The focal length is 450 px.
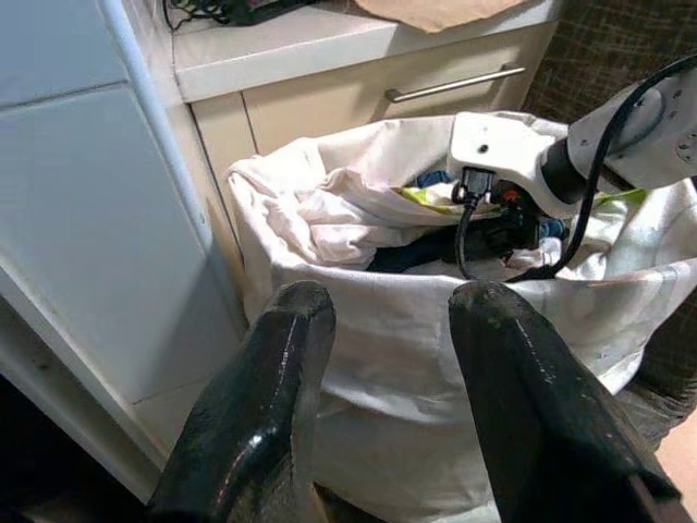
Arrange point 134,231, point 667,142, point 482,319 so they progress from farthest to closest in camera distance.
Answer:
point 134,231 > point 667,142 > point 482,319

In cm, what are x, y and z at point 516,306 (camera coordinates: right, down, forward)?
(3.0, 0.9, 8.2)

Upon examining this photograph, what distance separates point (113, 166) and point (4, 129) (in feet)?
0.190

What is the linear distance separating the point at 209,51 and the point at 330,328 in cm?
51.7

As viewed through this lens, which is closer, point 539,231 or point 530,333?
point 530,333

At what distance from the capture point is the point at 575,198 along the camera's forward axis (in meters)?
0.309

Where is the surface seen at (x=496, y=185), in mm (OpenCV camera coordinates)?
(110, -57, 339)

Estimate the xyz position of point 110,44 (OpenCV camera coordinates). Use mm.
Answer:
(-137, -123, 248)

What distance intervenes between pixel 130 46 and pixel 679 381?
2.049ft

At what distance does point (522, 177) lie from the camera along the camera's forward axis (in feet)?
1.028

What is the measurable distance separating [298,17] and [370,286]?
1.512 feet

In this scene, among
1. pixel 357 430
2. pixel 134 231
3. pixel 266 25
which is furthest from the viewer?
pixel 266 25

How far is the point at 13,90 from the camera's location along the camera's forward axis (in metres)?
0.242

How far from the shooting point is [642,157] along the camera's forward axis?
0.859ft

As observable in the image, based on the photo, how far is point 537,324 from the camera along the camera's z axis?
7.6 centimetres

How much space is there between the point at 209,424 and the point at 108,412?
16.96 inches

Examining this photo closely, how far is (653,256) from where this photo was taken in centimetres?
33.9

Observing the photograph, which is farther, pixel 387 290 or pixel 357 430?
pixel 357 430

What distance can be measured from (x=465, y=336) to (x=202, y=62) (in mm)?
492

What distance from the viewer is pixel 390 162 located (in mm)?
513

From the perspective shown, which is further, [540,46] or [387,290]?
[540,46]

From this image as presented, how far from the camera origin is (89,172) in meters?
0.285

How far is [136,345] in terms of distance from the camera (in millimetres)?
389
